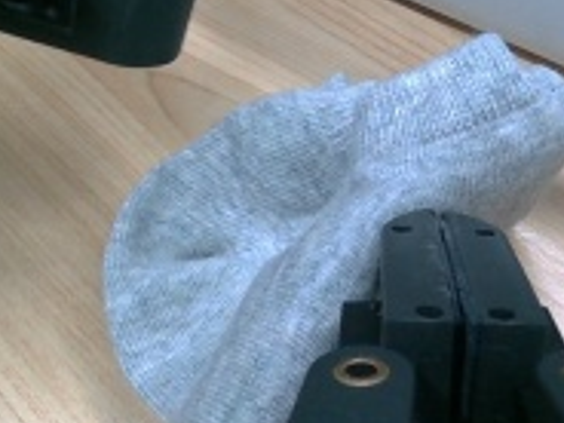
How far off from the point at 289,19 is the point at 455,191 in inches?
5.08

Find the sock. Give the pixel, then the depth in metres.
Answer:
(347, 237), 0.093 metres

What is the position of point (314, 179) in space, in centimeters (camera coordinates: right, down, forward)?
(0.5, -0.5, 10.5)

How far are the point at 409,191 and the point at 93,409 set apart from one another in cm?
8.3

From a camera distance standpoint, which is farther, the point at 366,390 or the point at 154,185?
the point at 154,185

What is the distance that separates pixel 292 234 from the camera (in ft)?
0.345

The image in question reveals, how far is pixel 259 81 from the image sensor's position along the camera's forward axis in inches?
7.55

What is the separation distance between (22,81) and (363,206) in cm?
14.9

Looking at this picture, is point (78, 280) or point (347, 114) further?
point (78, 280)

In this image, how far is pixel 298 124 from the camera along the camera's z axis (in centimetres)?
10.4

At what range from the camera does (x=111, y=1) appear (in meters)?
0.119

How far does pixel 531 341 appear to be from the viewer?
69 millimetres

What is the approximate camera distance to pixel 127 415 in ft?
0.443

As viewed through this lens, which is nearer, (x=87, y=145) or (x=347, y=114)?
(x=347, y=114)

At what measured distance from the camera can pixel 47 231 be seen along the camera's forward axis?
0.559ft

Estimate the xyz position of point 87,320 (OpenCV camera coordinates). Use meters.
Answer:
(-0.041, 0.024, 0.152)

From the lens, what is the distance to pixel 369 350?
7.0cm
